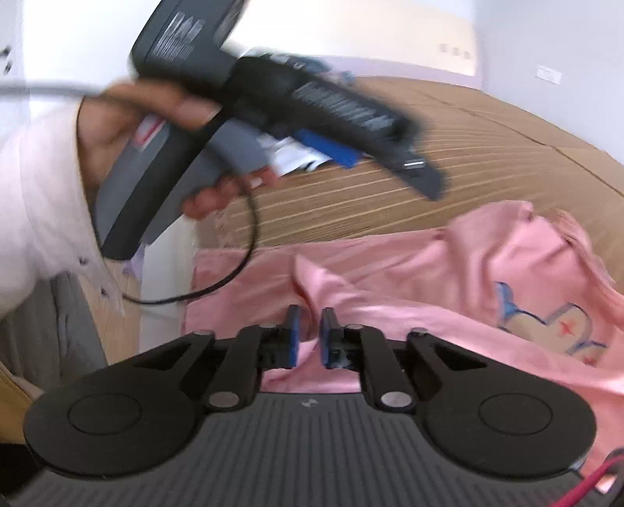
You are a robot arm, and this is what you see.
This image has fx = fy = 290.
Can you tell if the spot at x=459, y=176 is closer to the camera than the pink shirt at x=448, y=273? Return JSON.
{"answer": false}
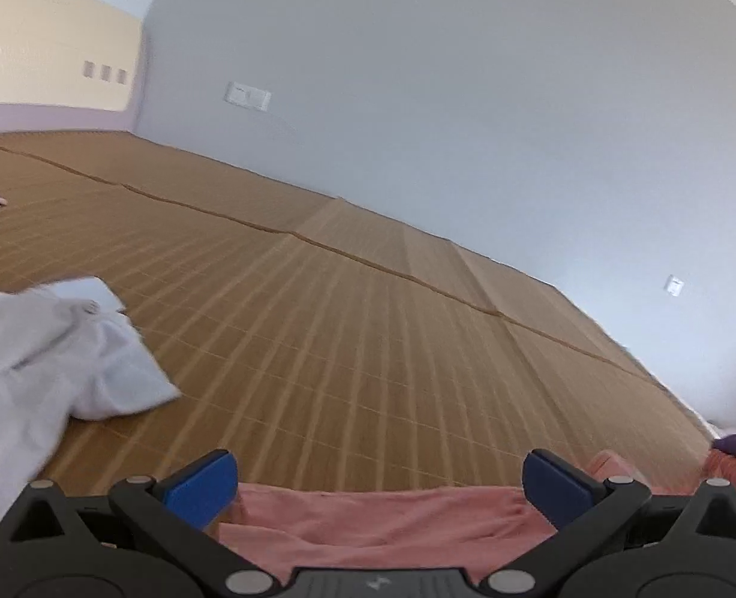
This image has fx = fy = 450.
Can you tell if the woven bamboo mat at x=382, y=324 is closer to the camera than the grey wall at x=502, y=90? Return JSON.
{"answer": true}
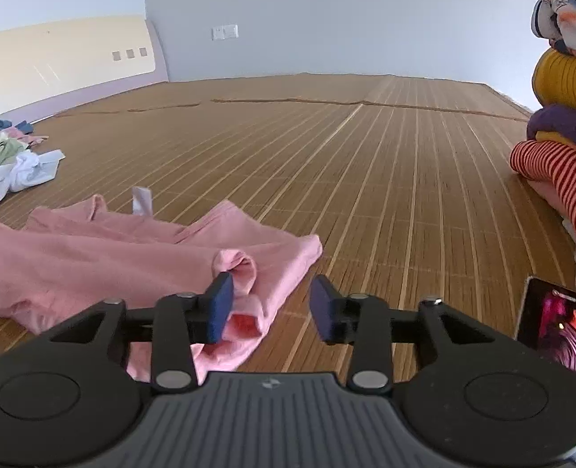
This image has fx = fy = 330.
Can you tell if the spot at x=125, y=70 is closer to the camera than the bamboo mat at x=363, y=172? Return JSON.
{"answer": false}
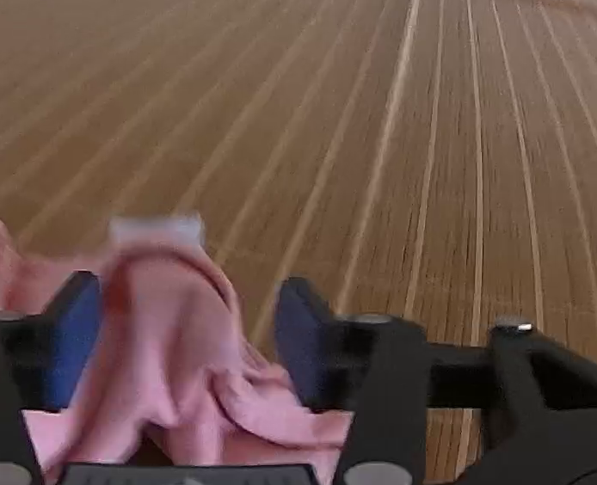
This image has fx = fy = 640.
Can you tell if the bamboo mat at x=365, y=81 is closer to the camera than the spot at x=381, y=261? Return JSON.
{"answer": false}
